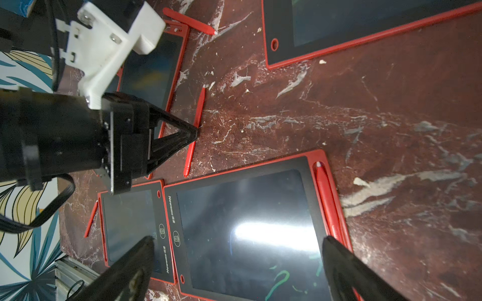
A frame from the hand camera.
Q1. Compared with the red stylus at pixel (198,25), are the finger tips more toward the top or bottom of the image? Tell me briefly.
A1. The finger tips are nearer the bottom of the image than the red stylus at pixel (198,25).

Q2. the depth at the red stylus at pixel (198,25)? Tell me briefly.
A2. It's about 0.217 m away.

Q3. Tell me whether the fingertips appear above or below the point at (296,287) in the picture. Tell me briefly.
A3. In the picture, the fingertips are above the point at (296,287).

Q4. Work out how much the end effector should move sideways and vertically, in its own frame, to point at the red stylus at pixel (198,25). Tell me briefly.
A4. The gripper should go 0.051 m left and 0.122 m up.

